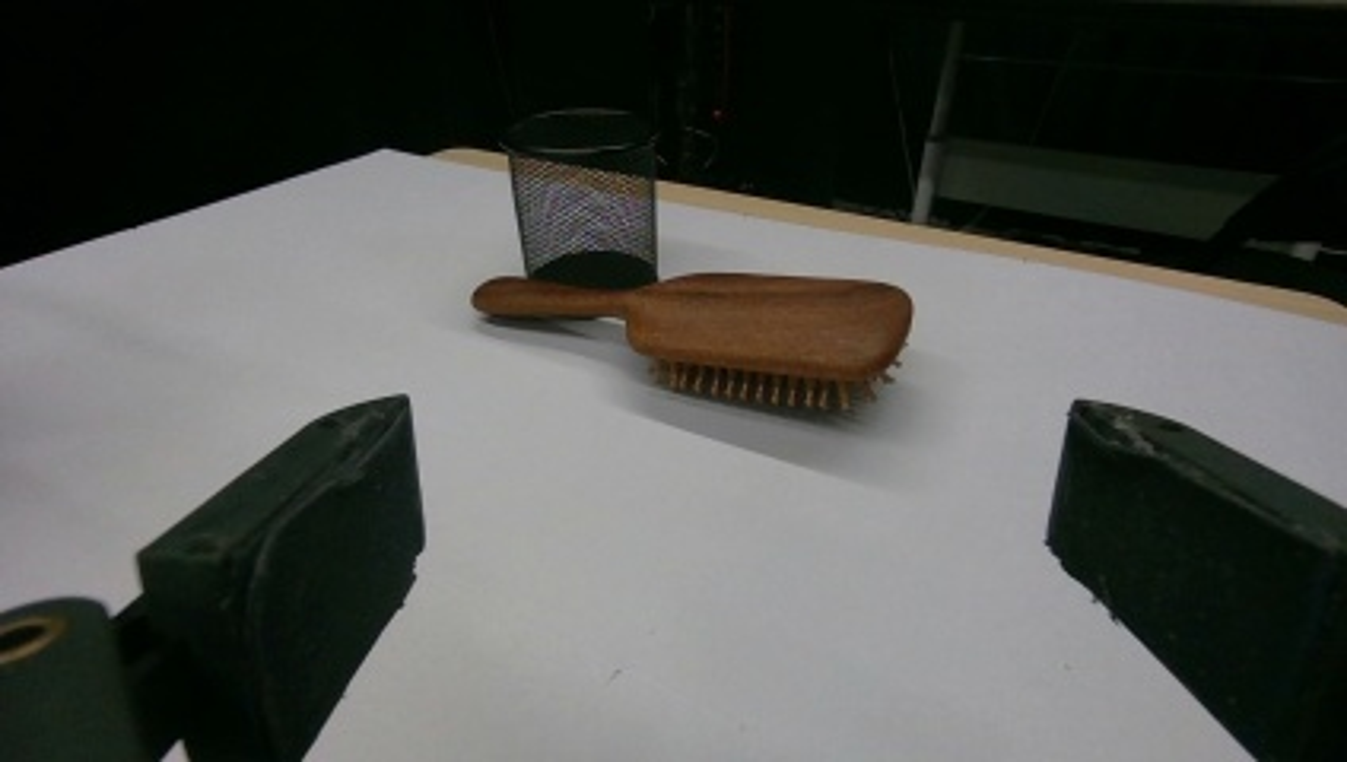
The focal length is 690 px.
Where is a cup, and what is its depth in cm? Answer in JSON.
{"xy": [582, 230], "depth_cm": 37.4}
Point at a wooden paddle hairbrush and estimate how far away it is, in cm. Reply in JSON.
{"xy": [773, 341], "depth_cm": 29.7}
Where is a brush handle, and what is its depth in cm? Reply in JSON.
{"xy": [506, 296], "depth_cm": 38.0}
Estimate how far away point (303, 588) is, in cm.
6.3
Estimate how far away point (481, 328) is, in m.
0.395
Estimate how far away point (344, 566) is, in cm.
6.9
